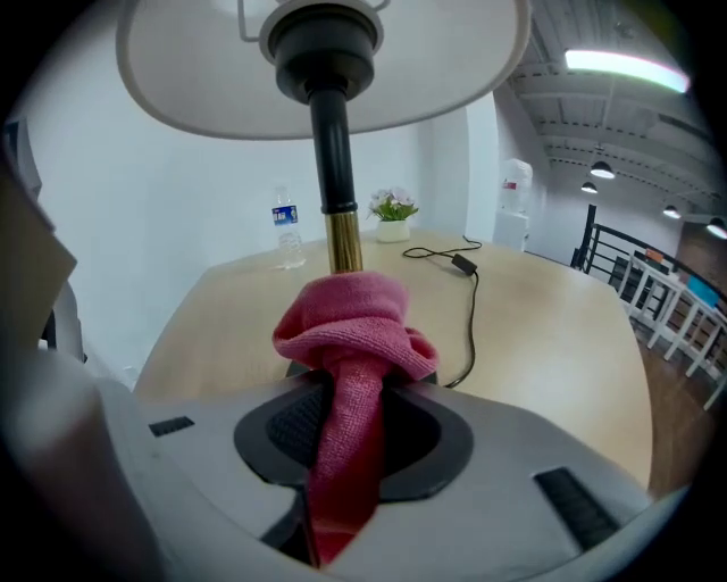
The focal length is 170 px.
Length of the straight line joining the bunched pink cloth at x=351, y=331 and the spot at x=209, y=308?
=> Close to 369 mm.
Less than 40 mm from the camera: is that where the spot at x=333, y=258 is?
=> No
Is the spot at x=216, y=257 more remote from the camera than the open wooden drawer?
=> I can't answer that: there isn't an open wooden drawer in the photo.
